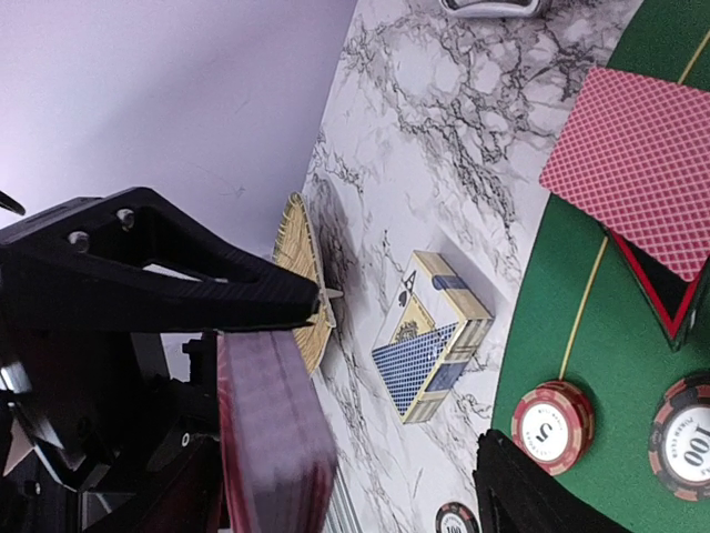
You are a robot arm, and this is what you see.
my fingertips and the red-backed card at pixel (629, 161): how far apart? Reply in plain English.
Close to 5.5 in.

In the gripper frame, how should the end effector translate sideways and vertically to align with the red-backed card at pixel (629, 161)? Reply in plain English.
It's 4.1 in to the right and 2.9 in up.

